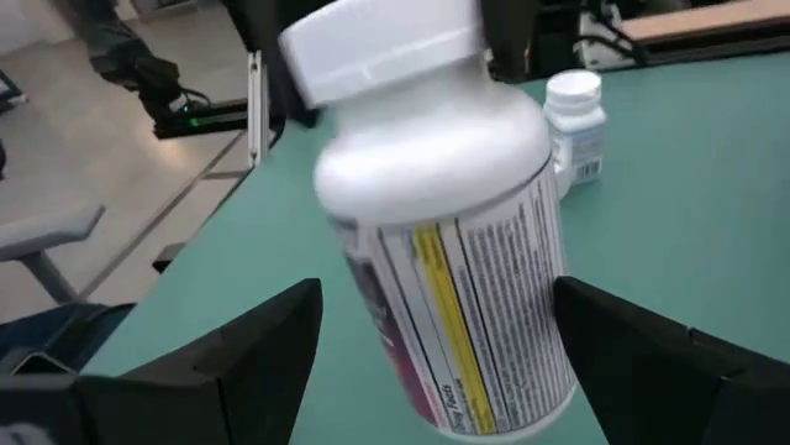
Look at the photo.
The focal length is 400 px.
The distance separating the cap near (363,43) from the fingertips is 6.5 cm.
